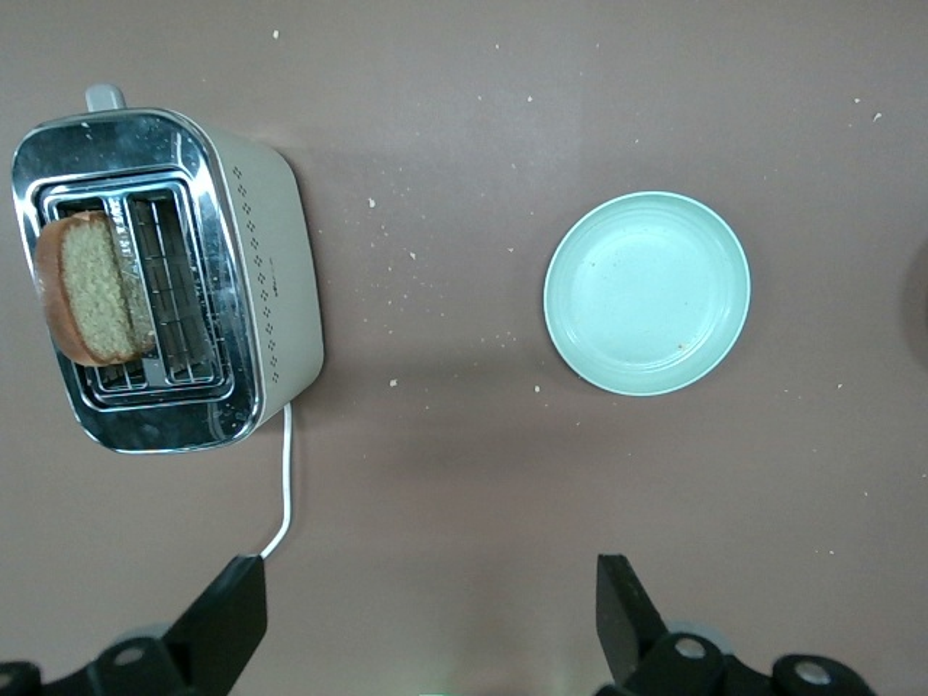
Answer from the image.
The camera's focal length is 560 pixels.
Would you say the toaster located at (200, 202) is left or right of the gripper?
left

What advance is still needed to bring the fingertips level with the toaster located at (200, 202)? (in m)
0.23

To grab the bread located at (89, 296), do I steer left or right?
left

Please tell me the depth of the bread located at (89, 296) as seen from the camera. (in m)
0.37

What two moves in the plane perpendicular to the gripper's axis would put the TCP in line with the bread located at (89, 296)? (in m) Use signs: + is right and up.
-0.24, 0.08

